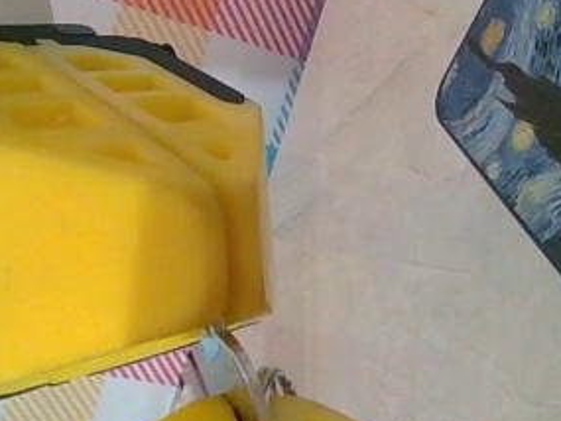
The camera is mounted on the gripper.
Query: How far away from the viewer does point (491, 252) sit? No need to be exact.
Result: 380 millimetres from the camera.
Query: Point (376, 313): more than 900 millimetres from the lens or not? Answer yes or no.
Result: no
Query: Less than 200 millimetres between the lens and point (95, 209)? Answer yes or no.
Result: yes
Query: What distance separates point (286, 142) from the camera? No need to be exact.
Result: I'd estimate 672 millimetres.
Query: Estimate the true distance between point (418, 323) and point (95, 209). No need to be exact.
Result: Just about 357 millimetres.
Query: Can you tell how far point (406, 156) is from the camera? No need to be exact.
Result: Around 476 millimetres.
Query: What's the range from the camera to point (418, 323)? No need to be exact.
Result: Close to 423 millimetres.
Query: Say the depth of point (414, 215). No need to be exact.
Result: I'd estimate 451 millimetres.
